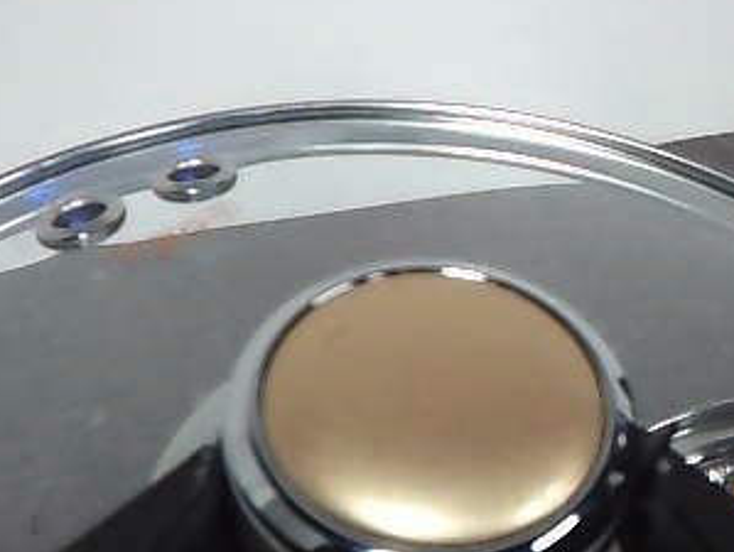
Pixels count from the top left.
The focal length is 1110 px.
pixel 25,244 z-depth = 0.202 m.
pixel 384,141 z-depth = 0.217 m.
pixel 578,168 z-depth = 0.212 m.
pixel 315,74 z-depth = 0.830 m.
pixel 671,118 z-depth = 0.891 m.
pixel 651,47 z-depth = 0.853 m.
